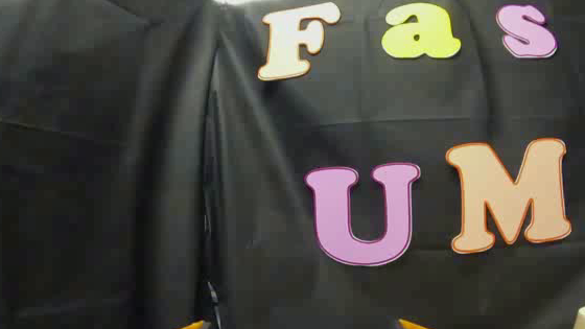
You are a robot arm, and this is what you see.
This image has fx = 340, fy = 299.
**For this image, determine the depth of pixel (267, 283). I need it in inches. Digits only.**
34.8

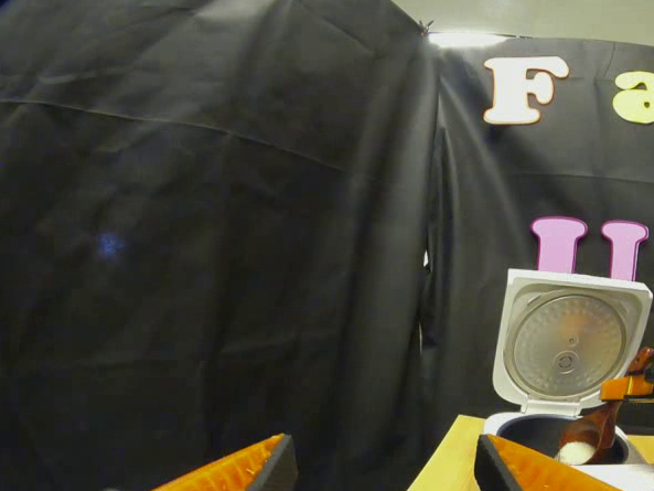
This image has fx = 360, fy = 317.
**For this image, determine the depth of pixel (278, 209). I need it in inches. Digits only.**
25.2

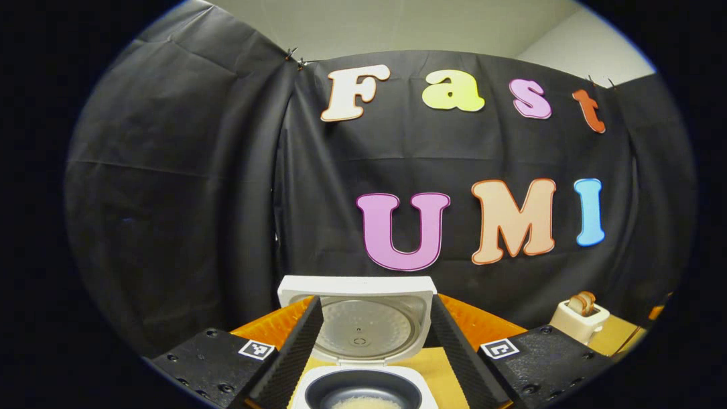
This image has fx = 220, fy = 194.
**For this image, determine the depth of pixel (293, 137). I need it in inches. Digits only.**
31.2

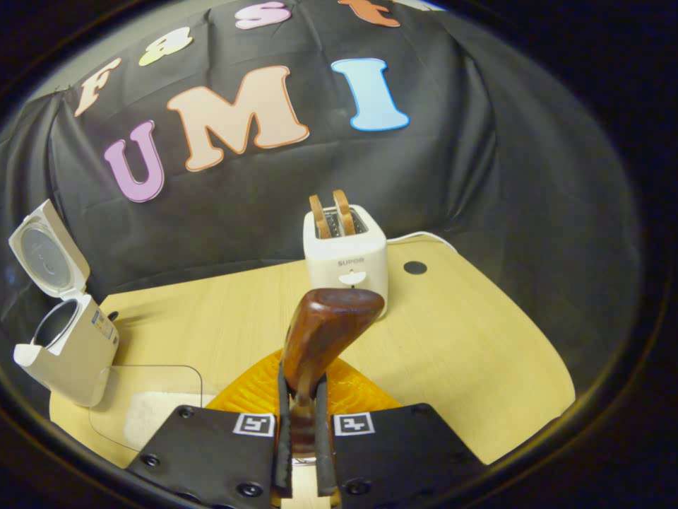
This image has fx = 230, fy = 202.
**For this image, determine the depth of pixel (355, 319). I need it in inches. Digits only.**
3.0

